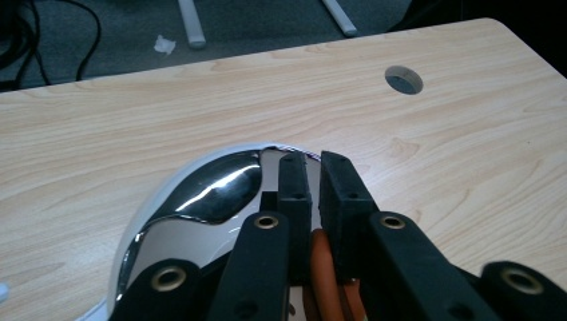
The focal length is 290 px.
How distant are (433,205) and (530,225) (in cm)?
9.8

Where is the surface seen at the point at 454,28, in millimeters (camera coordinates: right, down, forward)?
(261, -199, 436)

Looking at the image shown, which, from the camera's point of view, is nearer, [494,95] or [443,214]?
[443,214]

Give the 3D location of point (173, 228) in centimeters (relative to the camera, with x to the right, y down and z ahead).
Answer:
(-4.3, 2.7, 11.4)

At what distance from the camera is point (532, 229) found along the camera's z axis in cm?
27.5

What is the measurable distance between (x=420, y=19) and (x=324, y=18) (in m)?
0.48

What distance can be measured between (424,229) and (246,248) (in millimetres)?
241

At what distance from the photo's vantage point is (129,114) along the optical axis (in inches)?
10.74

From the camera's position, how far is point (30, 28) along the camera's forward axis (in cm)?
114.5

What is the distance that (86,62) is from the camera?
1110 mm

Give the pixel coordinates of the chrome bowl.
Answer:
(201, 194)

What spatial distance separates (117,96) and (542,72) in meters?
0.55

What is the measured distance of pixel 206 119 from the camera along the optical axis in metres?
0.28

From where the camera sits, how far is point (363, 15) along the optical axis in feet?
5.17

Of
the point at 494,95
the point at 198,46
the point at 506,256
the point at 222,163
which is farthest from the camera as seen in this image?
the point at 198,46

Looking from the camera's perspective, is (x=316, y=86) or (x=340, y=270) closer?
(x=340, y=270)

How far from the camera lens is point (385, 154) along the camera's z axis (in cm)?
29.4

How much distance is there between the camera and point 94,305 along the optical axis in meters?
0.19
